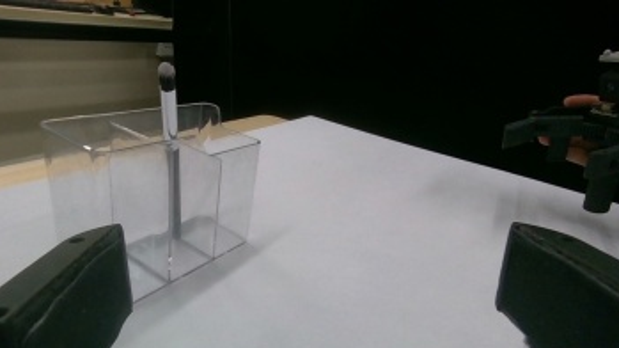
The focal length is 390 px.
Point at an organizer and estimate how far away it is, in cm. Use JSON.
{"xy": [176, 199], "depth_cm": 23.0}
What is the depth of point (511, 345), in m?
0.253
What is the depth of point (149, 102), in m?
1.806
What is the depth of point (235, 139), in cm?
29.2
